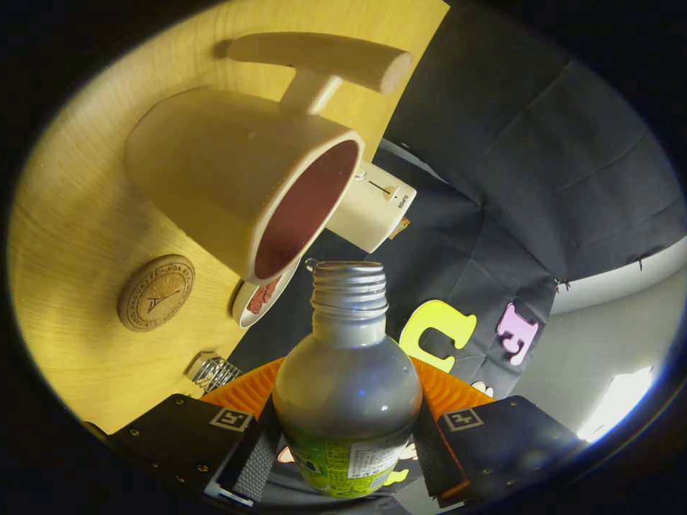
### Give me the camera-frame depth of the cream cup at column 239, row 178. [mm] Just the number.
55

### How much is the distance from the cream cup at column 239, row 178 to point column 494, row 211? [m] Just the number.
1.103

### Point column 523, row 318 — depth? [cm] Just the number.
88.5

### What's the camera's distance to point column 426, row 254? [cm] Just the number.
81.9

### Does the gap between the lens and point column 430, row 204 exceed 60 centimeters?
yes

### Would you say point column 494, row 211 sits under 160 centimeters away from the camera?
yes

